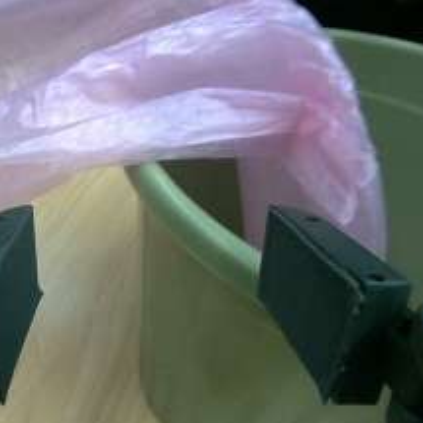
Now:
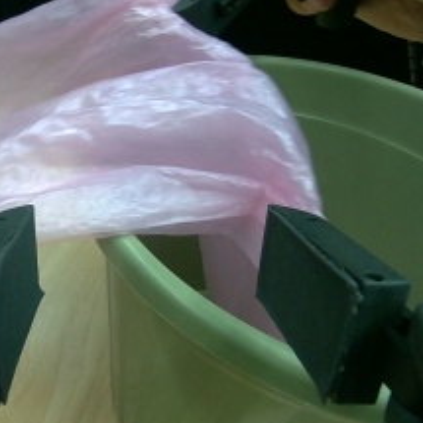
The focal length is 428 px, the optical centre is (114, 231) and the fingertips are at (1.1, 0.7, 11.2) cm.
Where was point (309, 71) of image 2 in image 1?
[357, 43]
